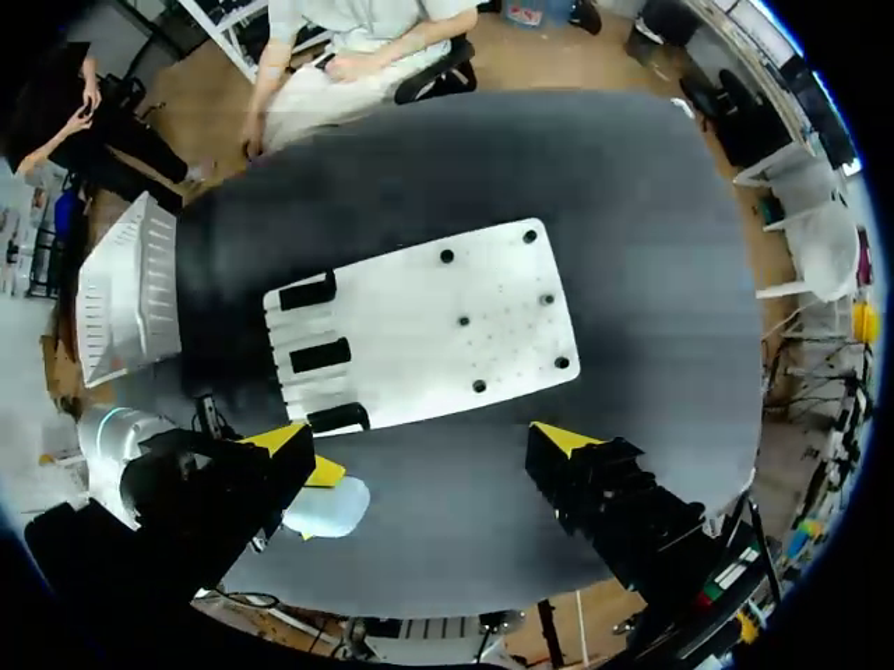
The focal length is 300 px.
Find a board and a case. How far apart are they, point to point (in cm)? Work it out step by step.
Board: pixel (447, 328), depth ≈ 26.7 cm
Case: pixel (328, 507), depth ≈ 13.3 cm
Difference in the image plane ≈ 12.0 cm
Depth difference = 26.7 - 13.3 = 13.4 cm
Total distance = √(difference in the image plane² + depth difference²) = √(12.0² + 13.4²) = 18.0 cm
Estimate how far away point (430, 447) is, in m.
0.273
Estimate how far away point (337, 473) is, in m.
0.153
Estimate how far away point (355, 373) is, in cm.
27.3
